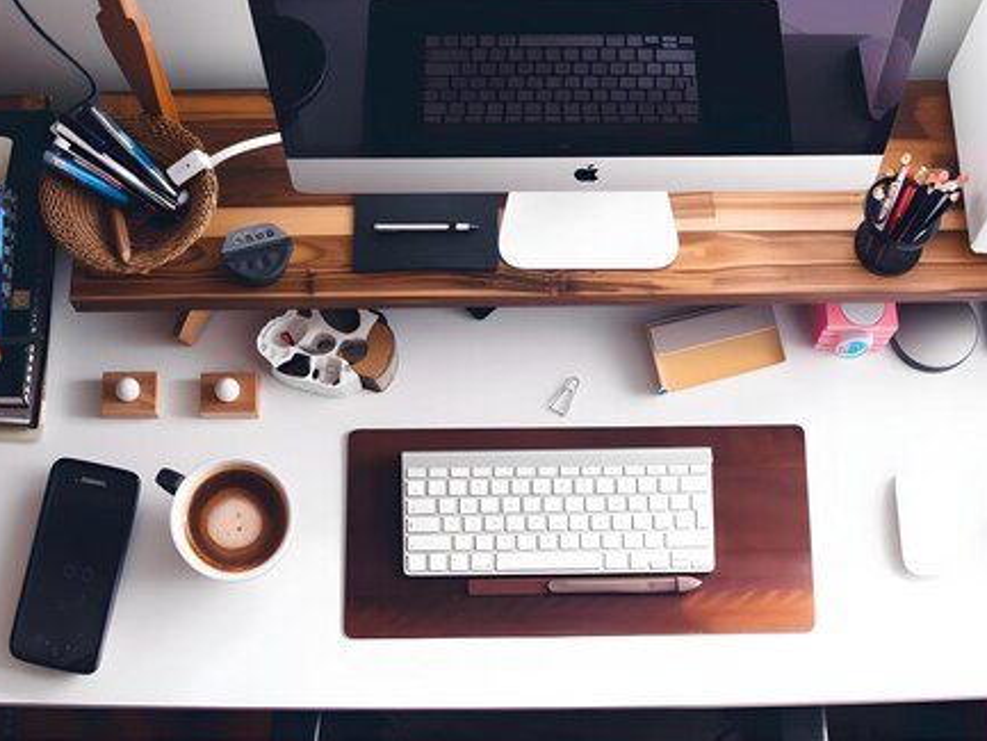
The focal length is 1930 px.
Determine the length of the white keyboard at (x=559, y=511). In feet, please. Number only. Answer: 0.9
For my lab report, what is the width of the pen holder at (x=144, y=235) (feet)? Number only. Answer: 0.5
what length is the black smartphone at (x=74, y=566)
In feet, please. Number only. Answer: 0.6
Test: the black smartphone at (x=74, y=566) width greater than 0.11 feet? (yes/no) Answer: yes
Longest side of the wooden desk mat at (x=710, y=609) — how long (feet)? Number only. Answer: 1.4
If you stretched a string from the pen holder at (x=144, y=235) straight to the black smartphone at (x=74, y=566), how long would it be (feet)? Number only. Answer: 1.0
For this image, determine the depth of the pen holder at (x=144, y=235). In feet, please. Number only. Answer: 5.5
